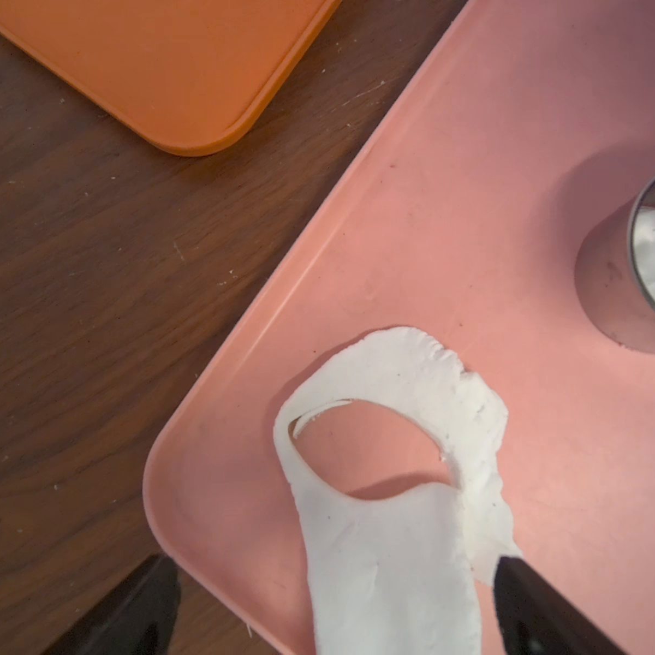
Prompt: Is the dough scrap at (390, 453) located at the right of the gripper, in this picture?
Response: yes

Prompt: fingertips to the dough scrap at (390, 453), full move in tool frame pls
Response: right by 0.027 metres; down by 0.031 metres; forward by 0.062 metres

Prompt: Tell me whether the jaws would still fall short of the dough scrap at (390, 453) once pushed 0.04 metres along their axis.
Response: yes

